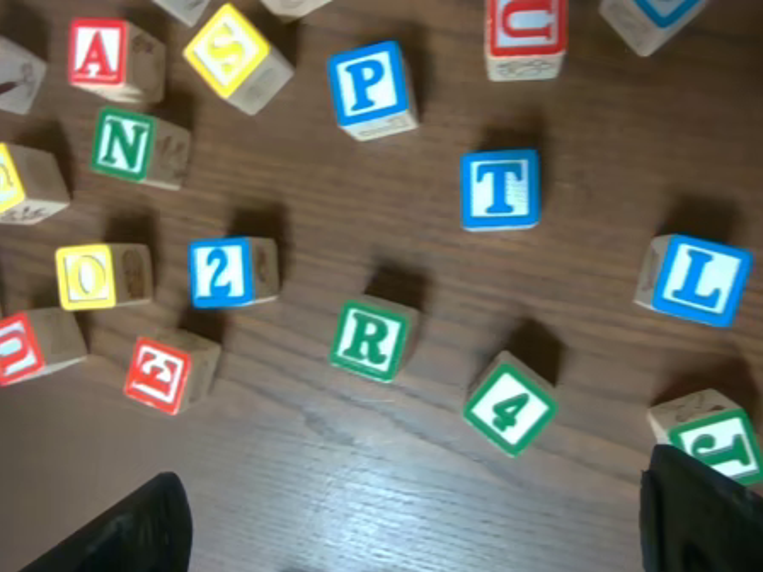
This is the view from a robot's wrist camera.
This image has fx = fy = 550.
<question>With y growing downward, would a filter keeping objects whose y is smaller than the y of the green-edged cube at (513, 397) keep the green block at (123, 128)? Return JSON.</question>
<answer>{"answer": "yes"}</answer>
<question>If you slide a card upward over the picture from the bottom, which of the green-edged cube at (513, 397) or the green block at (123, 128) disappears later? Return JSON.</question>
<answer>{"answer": "the green block"}</answer>
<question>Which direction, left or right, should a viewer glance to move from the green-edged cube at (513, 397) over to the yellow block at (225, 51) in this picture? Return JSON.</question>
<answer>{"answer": "left"}</answer>
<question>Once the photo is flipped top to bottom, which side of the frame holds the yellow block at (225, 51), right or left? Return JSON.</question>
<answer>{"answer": "left"}</answer>
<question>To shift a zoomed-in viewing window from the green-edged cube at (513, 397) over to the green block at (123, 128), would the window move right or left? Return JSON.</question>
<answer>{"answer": "left"}</answer>
